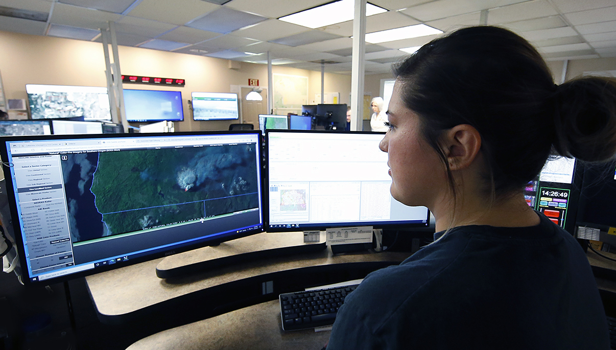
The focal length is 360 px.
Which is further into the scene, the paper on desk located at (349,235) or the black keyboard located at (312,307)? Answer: It would be the paper on desk.
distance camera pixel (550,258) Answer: Its depth is about 50.1 cm.
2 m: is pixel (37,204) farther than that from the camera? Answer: no
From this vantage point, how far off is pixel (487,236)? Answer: Estimated at 50.1 cm.
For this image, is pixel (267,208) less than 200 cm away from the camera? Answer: yes
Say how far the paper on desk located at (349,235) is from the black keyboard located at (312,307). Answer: 27.2 cm or so.
